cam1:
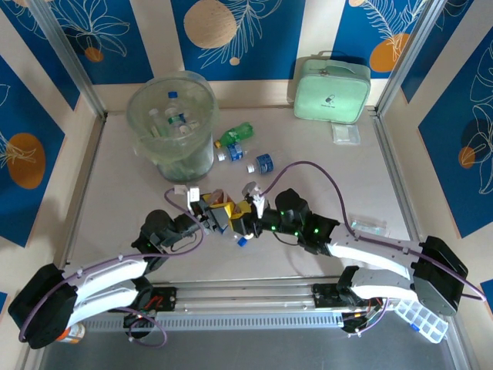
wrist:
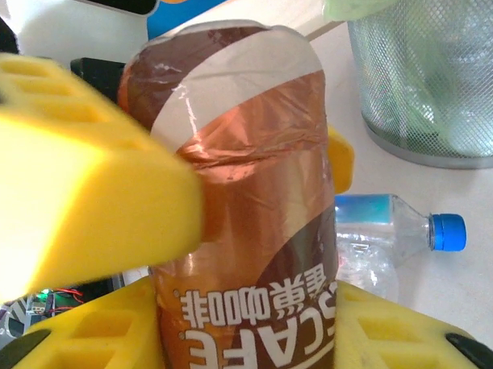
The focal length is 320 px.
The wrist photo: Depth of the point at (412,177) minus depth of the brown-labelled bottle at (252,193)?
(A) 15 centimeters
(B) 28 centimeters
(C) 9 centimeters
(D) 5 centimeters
B
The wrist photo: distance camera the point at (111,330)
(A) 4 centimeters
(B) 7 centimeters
B
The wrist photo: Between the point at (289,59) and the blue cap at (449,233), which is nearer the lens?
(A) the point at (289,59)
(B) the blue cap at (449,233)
A
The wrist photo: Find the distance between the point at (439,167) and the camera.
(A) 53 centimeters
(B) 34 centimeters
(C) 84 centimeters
B
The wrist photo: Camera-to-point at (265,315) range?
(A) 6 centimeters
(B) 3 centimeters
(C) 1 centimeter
A
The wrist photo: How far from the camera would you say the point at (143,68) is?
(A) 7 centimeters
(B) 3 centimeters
A
